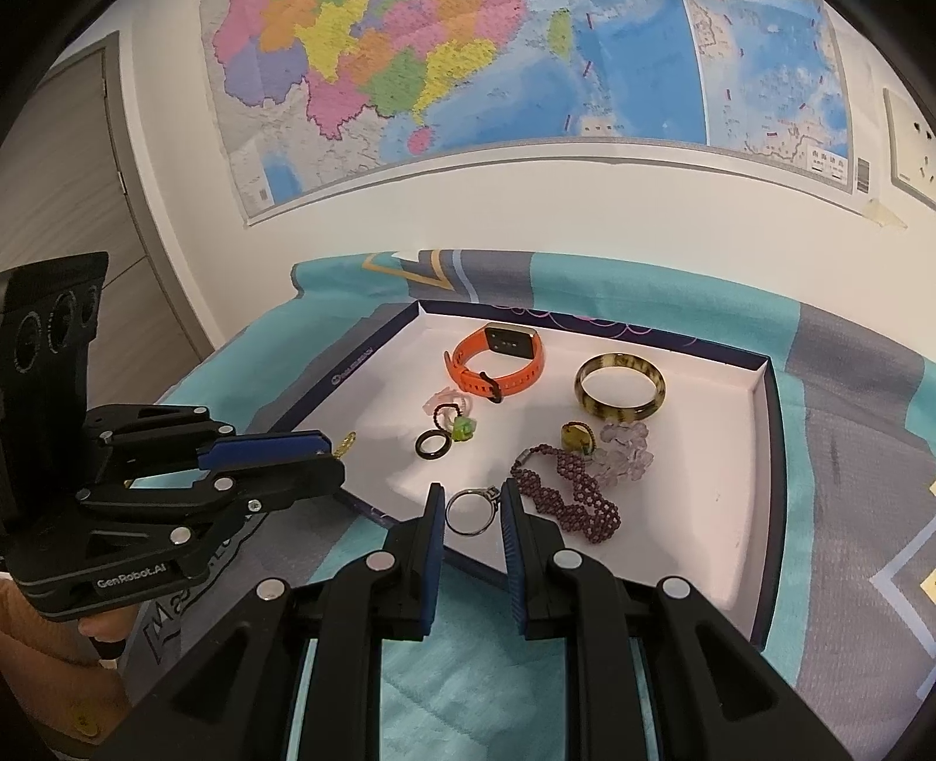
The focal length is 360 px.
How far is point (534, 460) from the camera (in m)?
0.200
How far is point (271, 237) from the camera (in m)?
0.564
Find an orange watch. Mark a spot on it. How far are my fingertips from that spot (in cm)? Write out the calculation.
Where the fingertips would meet: pixel (473, 504), depth ≈ 12.9 cm
Orange watch: pixel (521, 342), depth ≈ 26.0 cm
Forward = object depth − fingertip depth = 26.0 − 12.9 = 13.1 cm
Right of the fingertips ≈ 3.7 cm
Down from the fingertips ≈ -8.3 cm
Total distance = √(forward² + right² + down²) = √(13.1² + 3.7² + (-8.3)²) = 15.9 cm
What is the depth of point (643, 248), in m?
0.266
